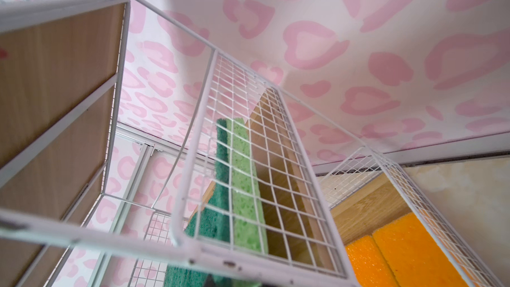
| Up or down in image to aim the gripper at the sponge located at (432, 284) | down |
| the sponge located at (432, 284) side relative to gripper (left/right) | right |
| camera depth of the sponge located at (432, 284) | 20.4 centimeters |
